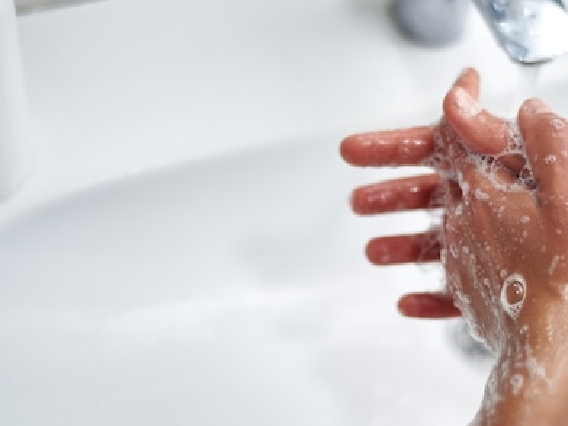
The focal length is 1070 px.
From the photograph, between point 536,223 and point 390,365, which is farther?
point 390,365

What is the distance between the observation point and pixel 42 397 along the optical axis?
64cm

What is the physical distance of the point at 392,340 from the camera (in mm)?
720

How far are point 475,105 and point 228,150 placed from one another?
16 cm

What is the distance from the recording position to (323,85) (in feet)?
2.35

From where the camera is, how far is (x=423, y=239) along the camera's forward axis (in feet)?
2.19

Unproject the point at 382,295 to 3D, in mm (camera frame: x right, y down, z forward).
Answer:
(68, 57, 739)

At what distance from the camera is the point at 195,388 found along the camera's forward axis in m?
0.67

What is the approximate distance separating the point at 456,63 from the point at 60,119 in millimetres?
269

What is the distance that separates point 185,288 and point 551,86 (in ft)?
0.94

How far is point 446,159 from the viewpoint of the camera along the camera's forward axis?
0.62 meters

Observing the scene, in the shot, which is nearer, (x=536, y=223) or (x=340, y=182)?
(x=536, y=223)

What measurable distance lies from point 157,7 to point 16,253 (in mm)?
198

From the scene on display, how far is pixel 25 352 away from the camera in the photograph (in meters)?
0.65

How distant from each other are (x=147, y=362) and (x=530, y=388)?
26cm

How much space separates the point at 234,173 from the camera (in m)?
0.69

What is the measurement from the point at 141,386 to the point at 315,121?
7.8 inches

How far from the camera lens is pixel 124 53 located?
715 millimetres

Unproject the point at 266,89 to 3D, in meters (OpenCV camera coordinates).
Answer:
(-0.01, -0.08, 0.71)

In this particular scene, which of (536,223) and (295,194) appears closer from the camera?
(536,223)

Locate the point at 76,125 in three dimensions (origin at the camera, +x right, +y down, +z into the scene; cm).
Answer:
(-13, -5, 68)
